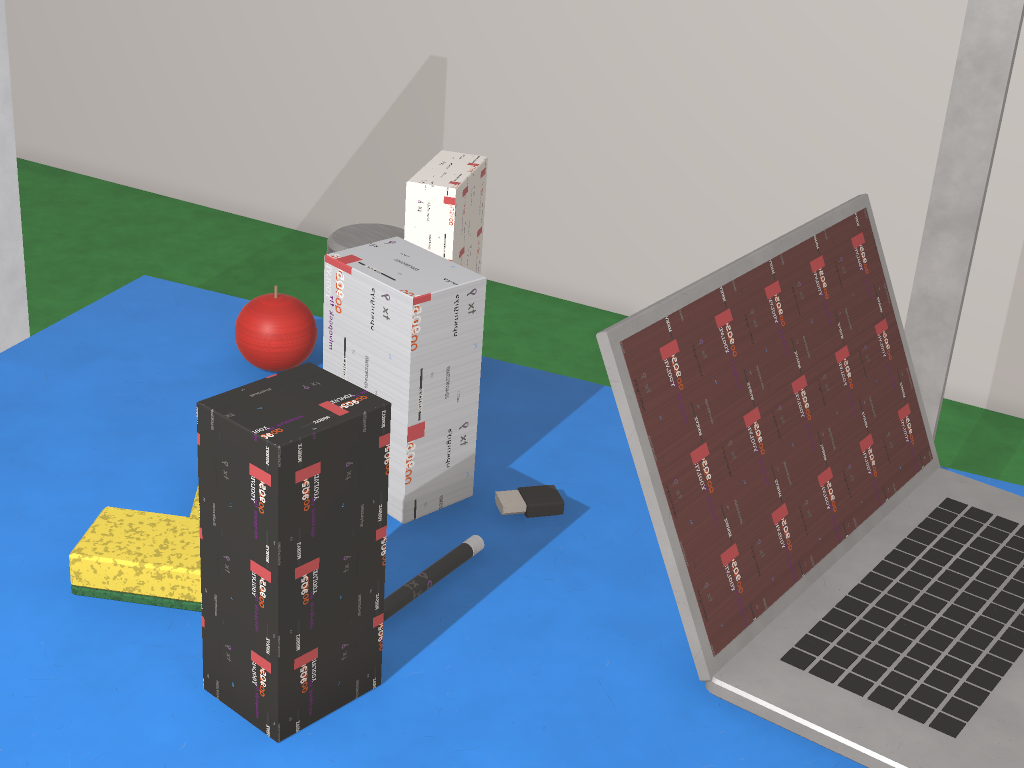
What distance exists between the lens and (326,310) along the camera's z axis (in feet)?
3.484

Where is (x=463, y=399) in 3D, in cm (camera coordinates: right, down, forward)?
(-3.3, 1.1, 105.8)

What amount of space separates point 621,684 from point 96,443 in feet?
1.485

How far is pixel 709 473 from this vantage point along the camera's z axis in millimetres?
931

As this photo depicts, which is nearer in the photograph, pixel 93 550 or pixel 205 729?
pixel 205 729

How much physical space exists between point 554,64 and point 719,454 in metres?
2.754

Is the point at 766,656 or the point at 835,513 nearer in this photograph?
the point at 766,656

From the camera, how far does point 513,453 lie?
3.824 feet

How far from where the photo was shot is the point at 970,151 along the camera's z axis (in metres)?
2.168

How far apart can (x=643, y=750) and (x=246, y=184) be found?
3444mm

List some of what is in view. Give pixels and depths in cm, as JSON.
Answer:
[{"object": "sponge", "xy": [139, 559], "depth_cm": 94.7}, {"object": "box", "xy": [292, 545], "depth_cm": 79.8}]

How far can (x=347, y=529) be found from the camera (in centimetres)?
82.7

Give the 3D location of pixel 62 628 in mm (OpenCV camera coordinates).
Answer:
(-271, 147, 928)

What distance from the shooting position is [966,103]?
214.5 cm

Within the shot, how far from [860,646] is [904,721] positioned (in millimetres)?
71

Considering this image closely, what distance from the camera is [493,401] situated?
4.076ft

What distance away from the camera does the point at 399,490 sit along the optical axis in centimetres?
105.4

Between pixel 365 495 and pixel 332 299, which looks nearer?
pixel 365 495
